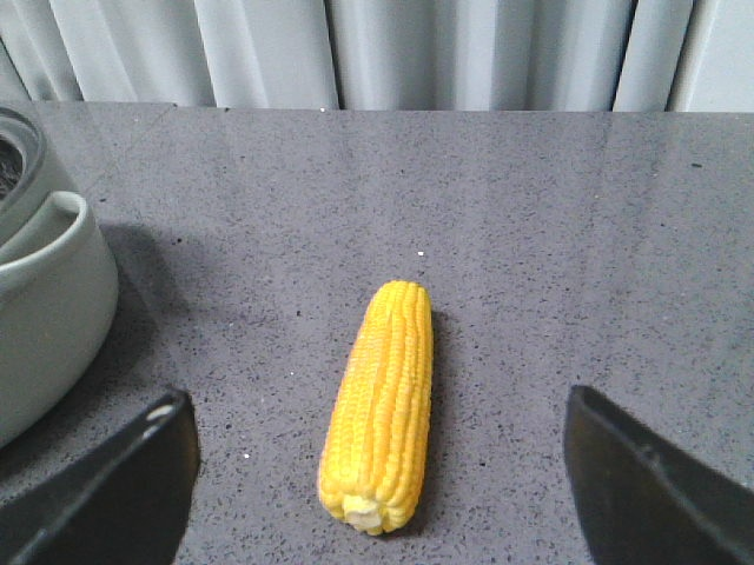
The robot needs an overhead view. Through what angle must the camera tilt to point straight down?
approx. 48 deg
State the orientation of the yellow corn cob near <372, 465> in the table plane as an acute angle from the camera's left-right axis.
approx. 81 deg
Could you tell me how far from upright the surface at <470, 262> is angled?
approx. 90 deg
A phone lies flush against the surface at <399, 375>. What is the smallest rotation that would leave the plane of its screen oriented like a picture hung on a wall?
approx. 70 deg
